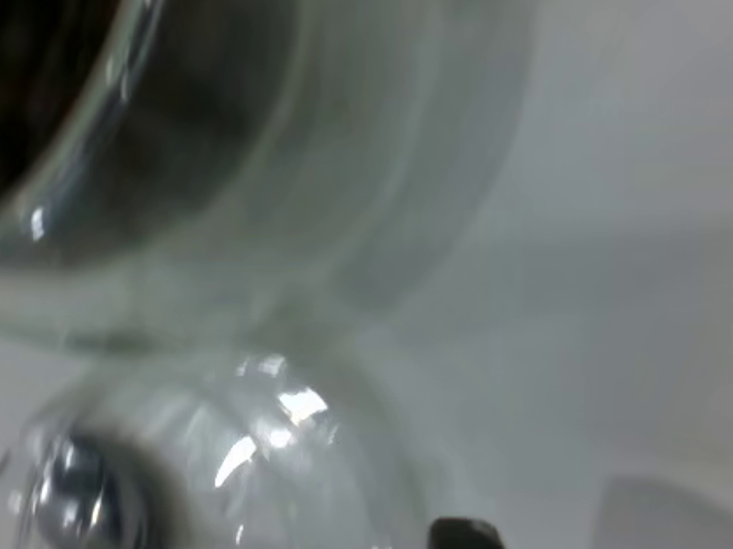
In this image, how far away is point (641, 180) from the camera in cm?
17.0

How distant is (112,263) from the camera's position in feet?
0.728

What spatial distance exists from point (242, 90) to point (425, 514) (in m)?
0.088

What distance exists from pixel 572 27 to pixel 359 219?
49 millimetres

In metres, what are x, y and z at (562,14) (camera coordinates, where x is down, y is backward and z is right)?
(-0.042, -0.178, 0.032)

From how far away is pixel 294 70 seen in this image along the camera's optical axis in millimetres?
203

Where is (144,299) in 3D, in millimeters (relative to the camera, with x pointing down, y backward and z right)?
(5, -216, -46)

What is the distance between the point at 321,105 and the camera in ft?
0.656

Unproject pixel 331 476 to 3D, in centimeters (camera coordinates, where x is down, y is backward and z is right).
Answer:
(3.7, -19.1, -0.6)

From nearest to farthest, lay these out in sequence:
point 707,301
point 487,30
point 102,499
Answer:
point 707,301
point 487,30
point 102,499

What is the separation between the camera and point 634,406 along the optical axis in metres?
0.167

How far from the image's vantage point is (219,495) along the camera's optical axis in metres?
0.203

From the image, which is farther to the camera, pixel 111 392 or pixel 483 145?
pixel 111 392

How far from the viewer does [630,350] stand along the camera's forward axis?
0.552 ft

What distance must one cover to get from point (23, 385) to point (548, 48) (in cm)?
13.2

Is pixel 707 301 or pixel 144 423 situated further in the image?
pixel 144 423

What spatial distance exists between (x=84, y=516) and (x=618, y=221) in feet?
0.401

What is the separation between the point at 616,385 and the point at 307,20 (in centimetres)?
8.9

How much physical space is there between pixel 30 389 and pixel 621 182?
133mm

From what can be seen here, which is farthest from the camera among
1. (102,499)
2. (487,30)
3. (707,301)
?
(102,499)

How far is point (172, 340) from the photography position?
0.211 m

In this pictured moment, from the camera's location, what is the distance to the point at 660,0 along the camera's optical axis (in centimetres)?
17.0

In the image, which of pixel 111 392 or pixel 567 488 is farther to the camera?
pixel 111 392
